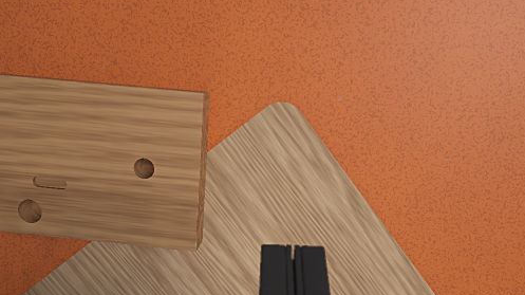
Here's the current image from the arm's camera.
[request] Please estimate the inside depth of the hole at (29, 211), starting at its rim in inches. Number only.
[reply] 0.7
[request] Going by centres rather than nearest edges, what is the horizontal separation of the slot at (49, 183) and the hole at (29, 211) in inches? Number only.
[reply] 1.1
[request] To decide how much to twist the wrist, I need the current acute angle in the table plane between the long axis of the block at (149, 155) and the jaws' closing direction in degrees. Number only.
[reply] 2
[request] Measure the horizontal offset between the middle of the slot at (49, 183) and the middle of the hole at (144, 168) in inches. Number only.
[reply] 2.7
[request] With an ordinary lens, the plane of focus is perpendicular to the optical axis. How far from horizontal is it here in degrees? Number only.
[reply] 10
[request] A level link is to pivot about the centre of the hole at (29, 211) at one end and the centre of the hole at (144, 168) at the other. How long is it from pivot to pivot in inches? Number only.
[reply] 3.6
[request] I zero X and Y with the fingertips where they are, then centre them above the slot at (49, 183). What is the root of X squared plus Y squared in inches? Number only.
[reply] 6.8
